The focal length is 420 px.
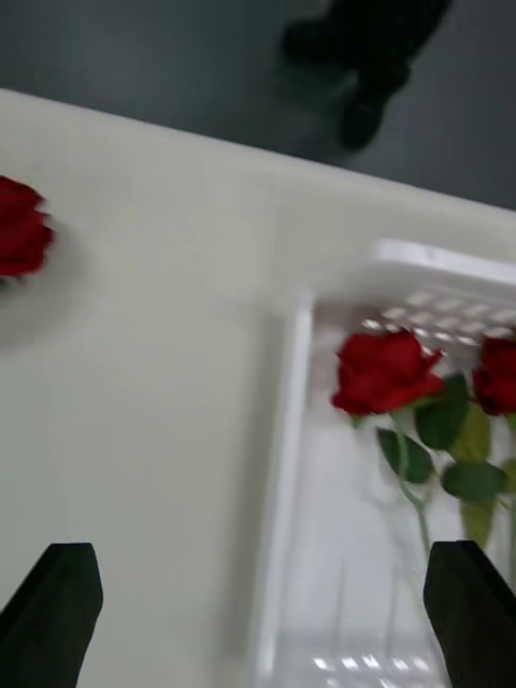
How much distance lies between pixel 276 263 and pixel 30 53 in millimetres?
1184

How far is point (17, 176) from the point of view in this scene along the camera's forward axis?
34.9 cm

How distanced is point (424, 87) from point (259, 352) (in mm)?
1378

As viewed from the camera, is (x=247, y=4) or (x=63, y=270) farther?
(x=247, y=4)

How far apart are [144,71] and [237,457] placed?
1.213 m

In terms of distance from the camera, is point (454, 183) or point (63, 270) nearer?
point (63, 270)

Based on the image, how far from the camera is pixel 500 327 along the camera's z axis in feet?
1.169

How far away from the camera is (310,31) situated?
127.5 centimetres

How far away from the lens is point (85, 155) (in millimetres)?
361

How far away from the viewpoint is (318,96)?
1.257m

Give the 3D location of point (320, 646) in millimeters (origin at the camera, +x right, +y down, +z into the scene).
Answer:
(55, 243, 337)

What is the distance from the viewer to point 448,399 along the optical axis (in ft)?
1.156

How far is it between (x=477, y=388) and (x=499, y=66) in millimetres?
1530

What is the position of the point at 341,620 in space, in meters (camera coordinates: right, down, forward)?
(0.073, 0.225, 0.342)

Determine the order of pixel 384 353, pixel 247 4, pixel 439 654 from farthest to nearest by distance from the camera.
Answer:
pixel 247 4 → pixel 439 654 → pixel 384 353

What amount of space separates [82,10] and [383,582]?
1.492m

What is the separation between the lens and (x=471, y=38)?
138.2 centimetres

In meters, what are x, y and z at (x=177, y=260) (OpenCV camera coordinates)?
(-0.064, -0.073, 0.364)

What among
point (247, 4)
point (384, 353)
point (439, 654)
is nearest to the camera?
point (384, 353)

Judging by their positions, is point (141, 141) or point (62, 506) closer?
point (62, 506)

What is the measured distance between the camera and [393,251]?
0.274 meters

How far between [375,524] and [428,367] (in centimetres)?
14.8

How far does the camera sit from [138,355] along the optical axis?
349mm
